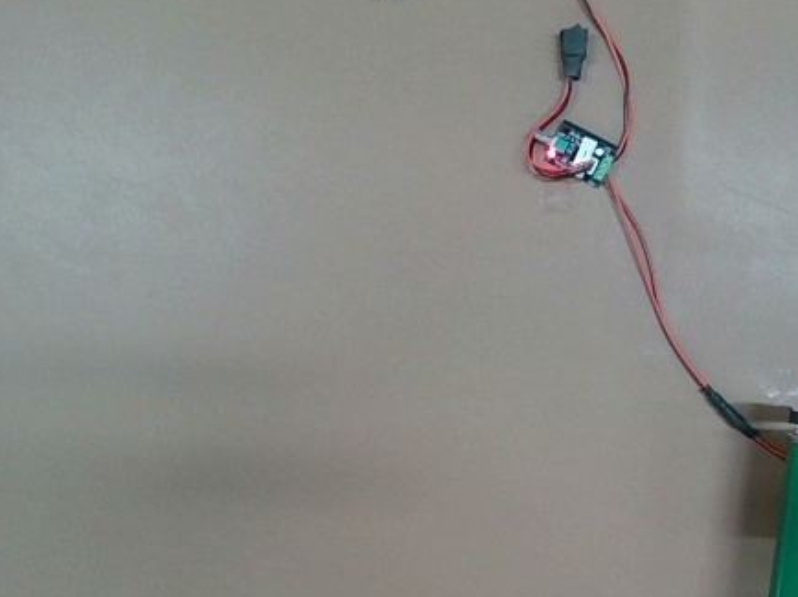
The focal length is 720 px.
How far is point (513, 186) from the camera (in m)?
0.571
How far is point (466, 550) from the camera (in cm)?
61.7
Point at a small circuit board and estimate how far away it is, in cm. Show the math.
Location: (574, 147)
Edges: (543, 134), (608, 168)
Size in the image = √((608 − 543)² + (168 − 134)²) = 73 px
Real size ≈ 5.8 cm
Depth = focal length × real size ÷ size in the image = 720 × 5.8 ÷ 73 = 57.2 cm
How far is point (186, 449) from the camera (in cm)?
60.1
